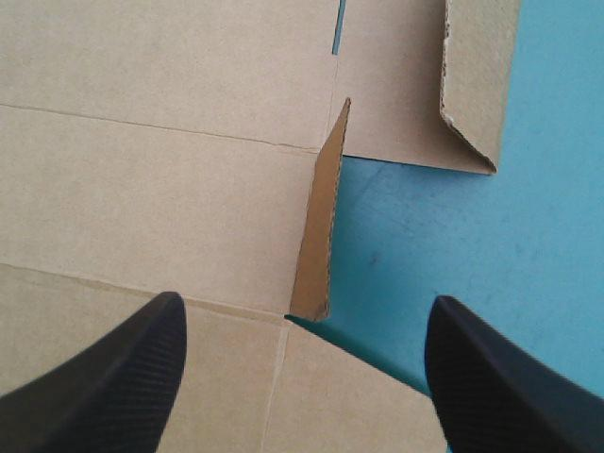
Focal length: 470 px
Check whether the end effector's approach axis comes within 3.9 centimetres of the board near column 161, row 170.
No.
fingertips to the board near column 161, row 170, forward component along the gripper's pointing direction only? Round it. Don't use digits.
Eighteen centimetres.
